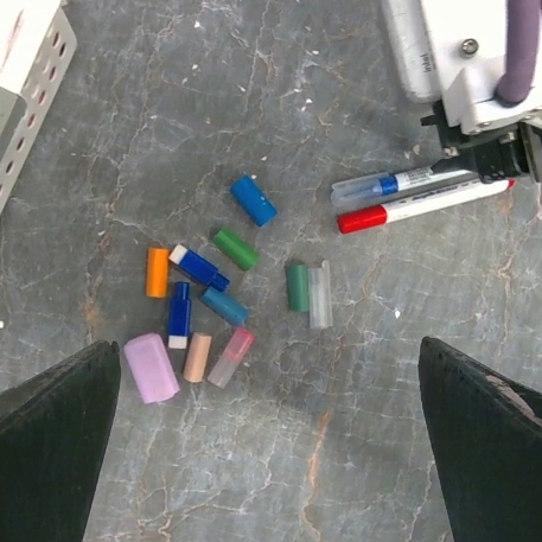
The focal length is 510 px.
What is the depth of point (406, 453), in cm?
35.5
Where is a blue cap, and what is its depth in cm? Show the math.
Position in the image: (246, 192)
Edges: (237, 181), (268, 219)
Size in pixels = sqrt((268 - 237)**2 + (219 - 181)**2) = 49 px
Actual size ~ 3.1 cm
Depth = focal length * actual size / size in pixels = 510 * 3.1 / 49 = 32.3 cm
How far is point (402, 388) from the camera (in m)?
0.351
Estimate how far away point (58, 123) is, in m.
0.314
